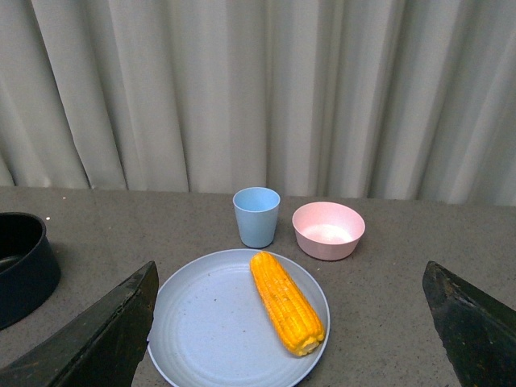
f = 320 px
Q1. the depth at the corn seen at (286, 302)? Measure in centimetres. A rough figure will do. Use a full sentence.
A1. Looking through the camera, the corn seen at (286, 302) is about 38 cm away.

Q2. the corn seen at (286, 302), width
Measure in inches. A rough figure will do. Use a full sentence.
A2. The width across the corn seen at (286, 302) works out to 2 in.

